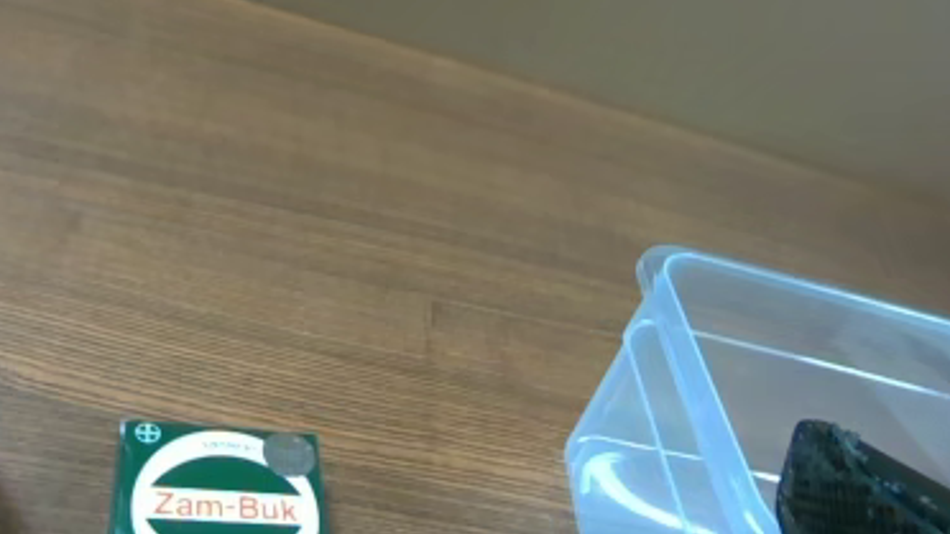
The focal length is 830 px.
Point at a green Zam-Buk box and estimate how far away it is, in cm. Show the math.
Pixel: (218, 522)
Endpoints: (111, 523), (328, 523)
Size in pixels = 328 - 111 = 217 px
Actual size ≈ 6.3 cm
Depth = focal length × actual size / size in pixels = 830 × 6.3 / 217 = 24.1 cm
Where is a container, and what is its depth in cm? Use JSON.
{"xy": [757, 353], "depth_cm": 31.5}
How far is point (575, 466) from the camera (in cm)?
32.5
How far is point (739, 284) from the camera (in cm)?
29.6
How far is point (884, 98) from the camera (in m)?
0.645
